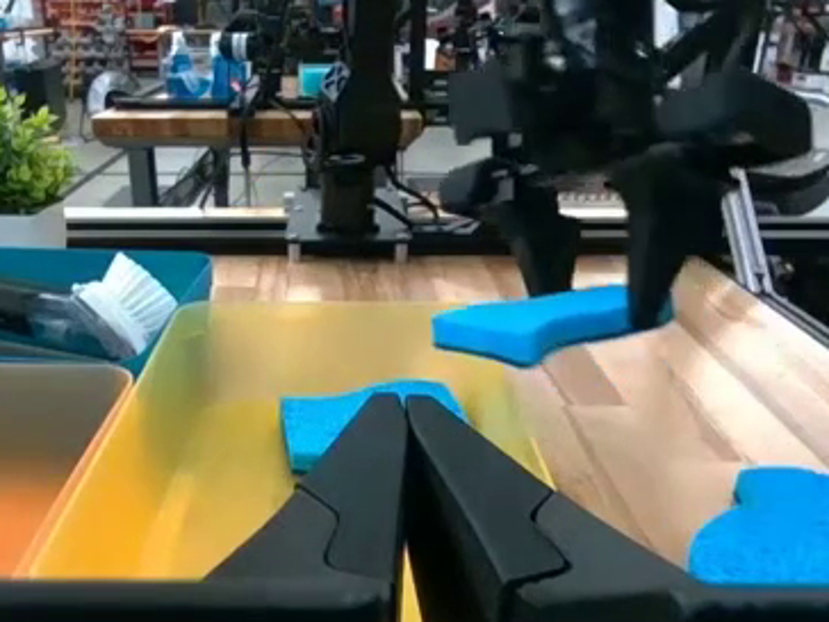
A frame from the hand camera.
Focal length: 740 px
Q: Left of the end effector or right of it, where's the blue sponge located at 509,331?
A: right
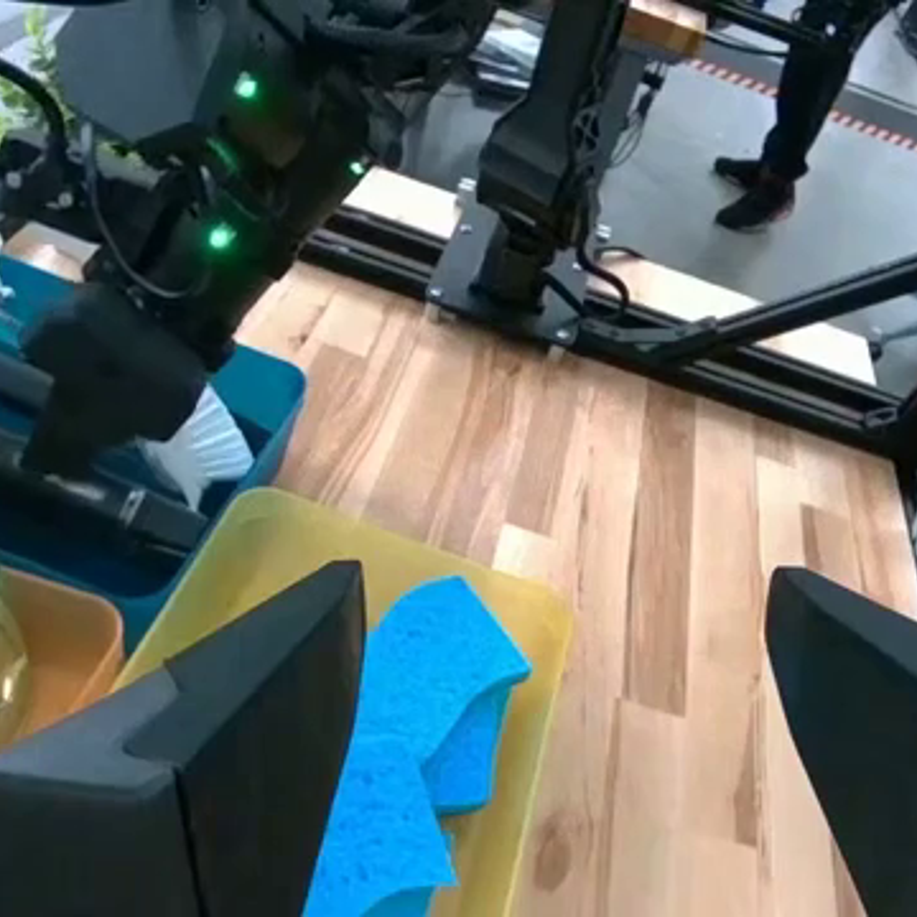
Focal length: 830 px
Q: Left of the end effector or right of it, where's the sponge located at 385,862?
A: left
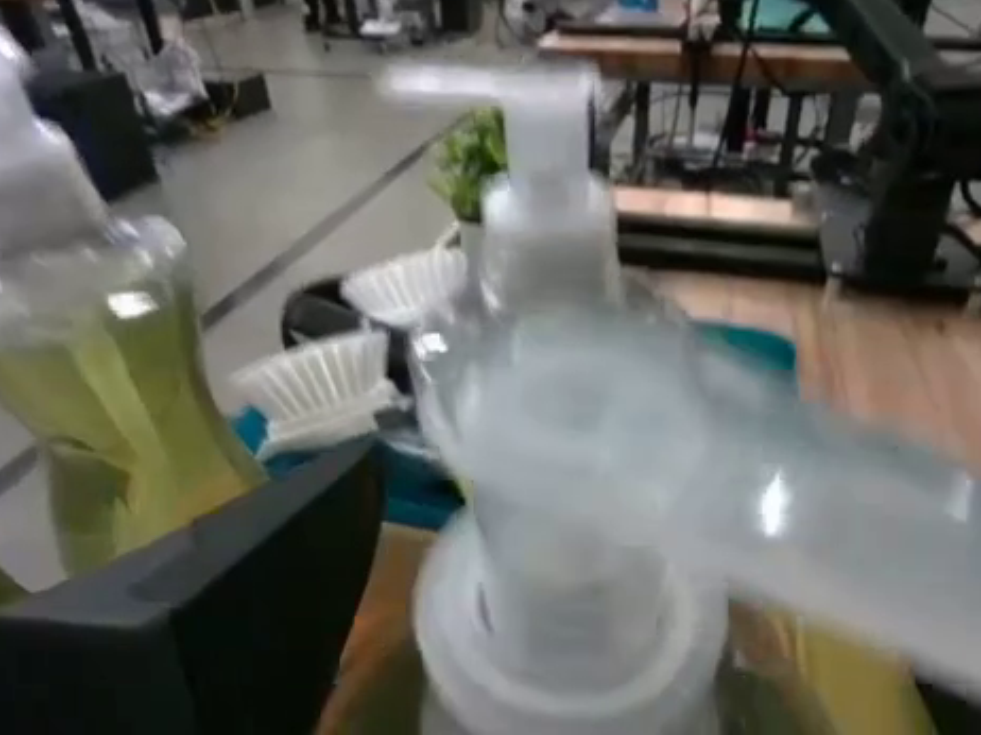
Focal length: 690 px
Q: Left of the end effector or right of it, where's the bottle located at 56,306?
A: left
